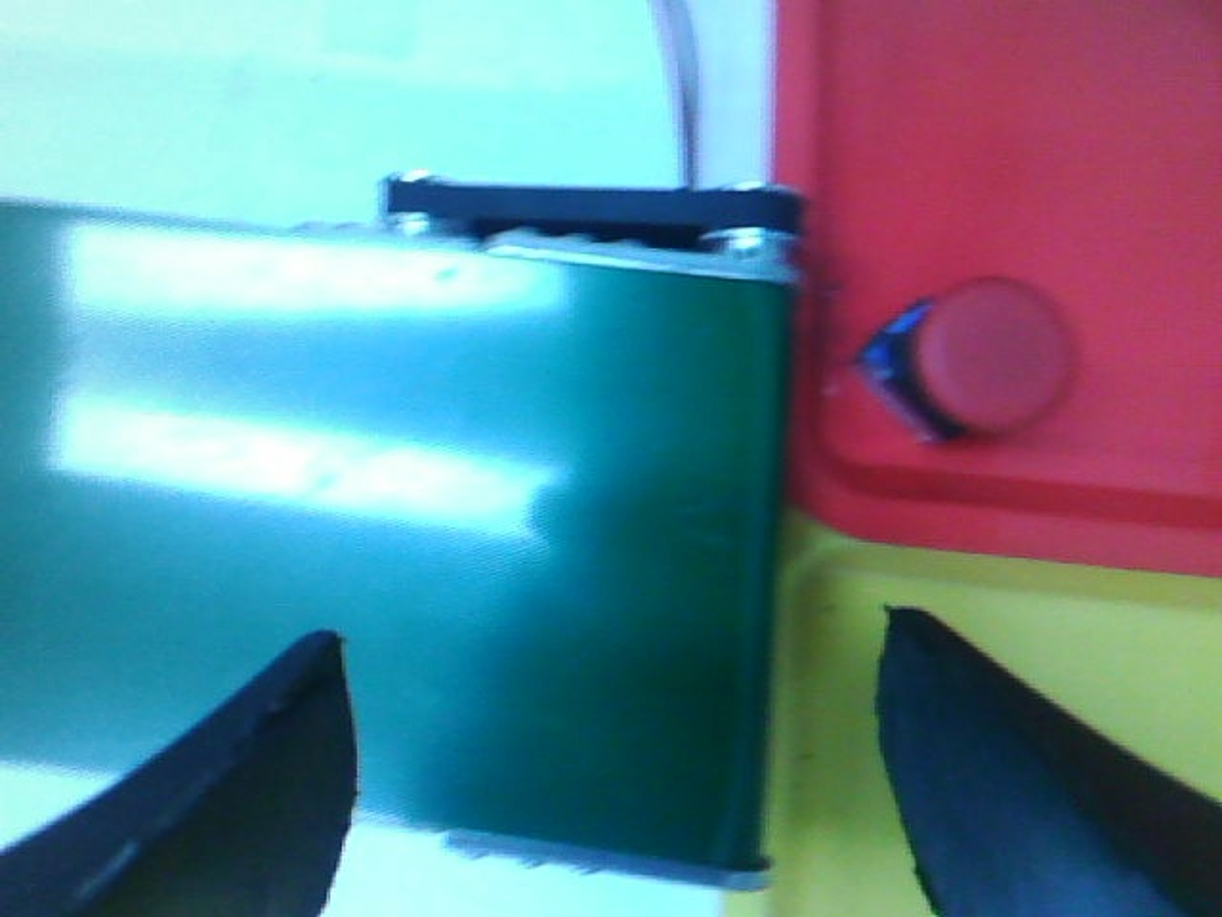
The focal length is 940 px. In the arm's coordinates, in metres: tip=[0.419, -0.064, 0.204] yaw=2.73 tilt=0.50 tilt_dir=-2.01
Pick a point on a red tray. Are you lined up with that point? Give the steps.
Red tray: at (1033, 144)
Where the gripper would land: (618, 629)
Offset right in the image ~ 0.141 m
Offset up in the image ~ 0.151 m
Image right, in the arm's axes = (cos(yaw), sin(yaw)) = (cos(2.73), sin(2.73)) = (-0.916, 0.400)
Image up, in the arm's axes = (-sin(yaw), cos(yaw)) = (-0.400, -0.916)
Move = offset right * image right + offset up * image up = 0.141 * (-0.916, 0.400) + 0.151 * (-0.400, -0.916) = (-0.190, -0.082) m
Target = tip + move = (0.419, -0.064) + (-0.190, -0.082) = (0.229, -0.146) m
Length of the move = sqrt((-0.190)**2 + (-0.082)**2) = 0.207 m
Lined up (within 0.02 m)? 0.207 >= 0.02, so no
